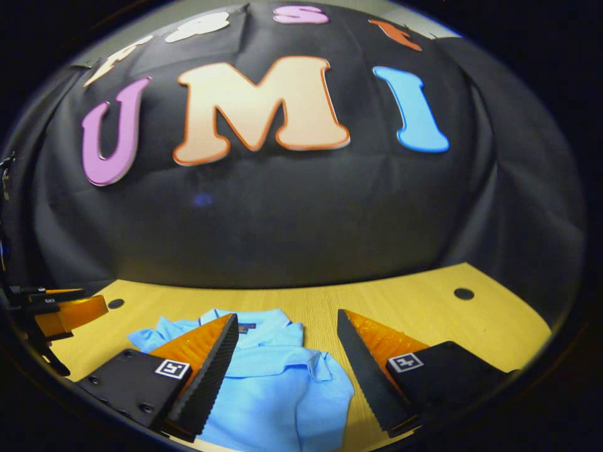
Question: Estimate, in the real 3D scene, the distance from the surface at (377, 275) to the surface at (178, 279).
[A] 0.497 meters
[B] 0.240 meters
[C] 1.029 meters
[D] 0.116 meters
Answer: [A]

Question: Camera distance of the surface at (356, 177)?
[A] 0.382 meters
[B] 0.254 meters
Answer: [A]

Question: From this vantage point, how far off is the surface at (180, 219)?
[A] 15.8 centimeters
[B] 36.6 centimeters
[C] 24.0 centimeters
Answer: [B]

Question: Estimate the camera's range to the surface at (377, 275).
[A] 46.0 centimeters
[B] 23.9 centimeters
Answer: [A]

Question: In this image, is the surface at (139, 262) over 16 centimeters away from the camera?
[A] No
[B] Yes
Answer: [B]

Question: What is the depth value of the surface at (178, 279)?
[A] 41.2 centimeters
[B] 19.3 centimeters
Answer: [A]

